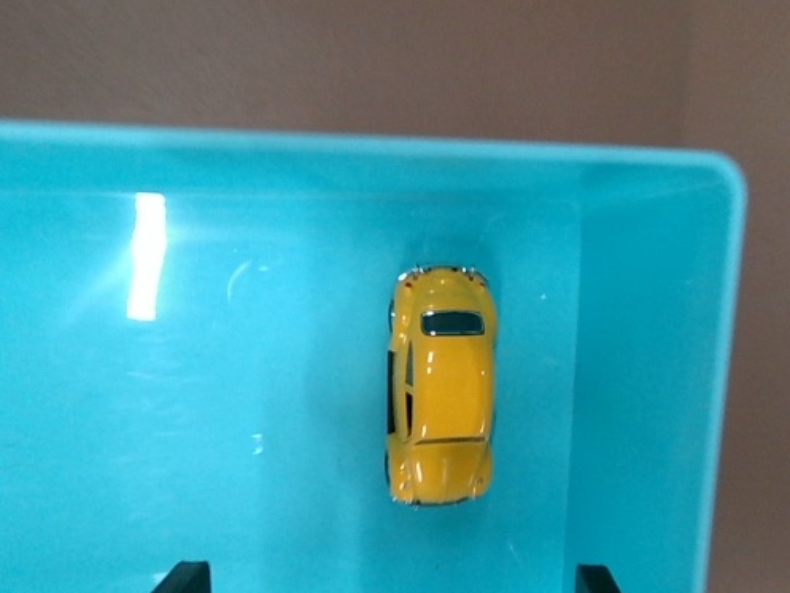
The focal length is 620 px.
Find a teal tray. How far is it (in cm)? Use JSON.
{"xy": [131, 417], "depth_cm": 24.8}
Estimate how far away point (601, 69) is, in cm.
26.6
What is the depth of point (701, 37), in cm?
27.2
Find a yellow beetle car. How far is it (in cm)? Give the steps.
Location: (441, 391)
Opposite edges: (437, 502), (445, 265)
Size in the image = √((445 - 437)² + (502 - 265)²) = 237 px
True size ≈ 9.1 cm
Distance = focal length × true size / size in the image = 620 × 9.1 / 237 = 23.8 cm
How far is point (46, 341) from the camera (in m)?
0.23
